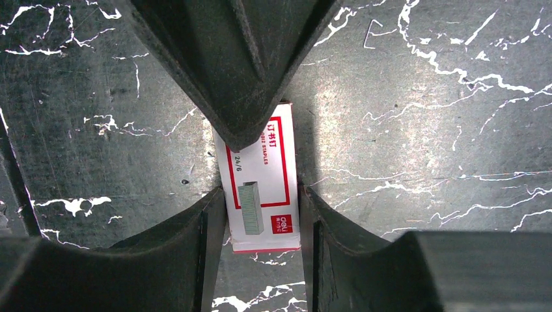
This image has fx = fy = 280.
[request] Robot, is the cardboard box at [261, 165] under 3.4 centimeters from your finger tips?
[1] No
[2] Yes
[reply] [2] Yes
